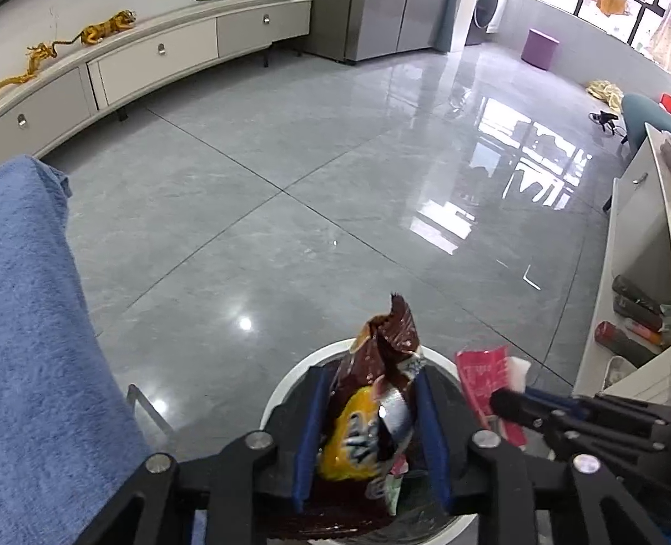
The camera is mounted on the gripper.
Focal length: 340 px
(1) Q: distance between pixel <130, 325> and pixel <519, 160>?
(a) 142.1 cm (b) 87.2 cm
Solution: (a) 142.1 cm
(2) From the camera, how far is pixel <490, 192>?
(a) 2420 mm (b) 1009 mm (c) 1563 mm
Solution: (b) 1009 mm
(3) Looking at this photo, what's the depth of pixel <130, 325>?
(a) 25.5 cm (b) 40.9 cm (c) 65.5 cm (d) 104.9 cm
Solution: (c) 65.5 cm
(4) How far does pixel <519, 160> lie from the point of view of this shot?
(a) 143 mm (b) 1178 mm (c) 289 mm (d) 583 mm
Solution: (b) 1178 mm
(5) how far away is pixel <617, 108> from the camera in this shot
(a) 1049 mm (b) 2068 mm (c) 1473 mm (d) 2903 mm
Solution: (b) 2068 mm
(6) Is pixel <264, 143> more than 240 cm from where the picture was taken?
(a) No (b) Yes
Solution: (a) No
